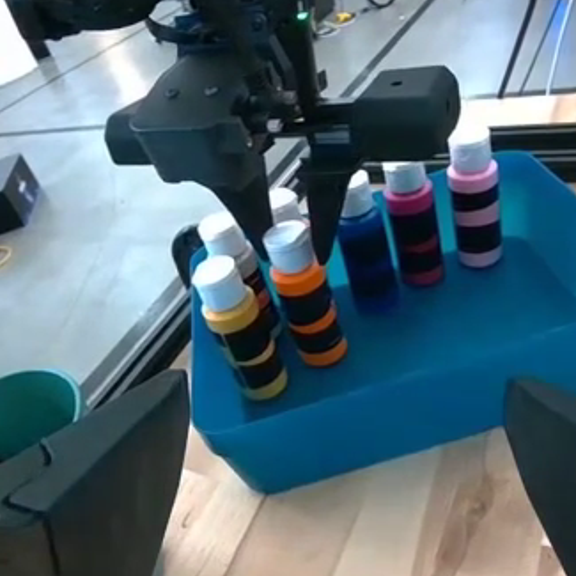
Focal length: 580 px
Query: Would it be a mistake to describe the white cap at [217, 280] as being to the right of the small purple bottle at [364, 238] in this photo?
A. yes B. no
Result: A
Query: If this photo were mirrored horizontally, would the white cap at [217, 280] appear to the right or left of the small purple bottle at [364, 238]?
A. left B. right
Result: B
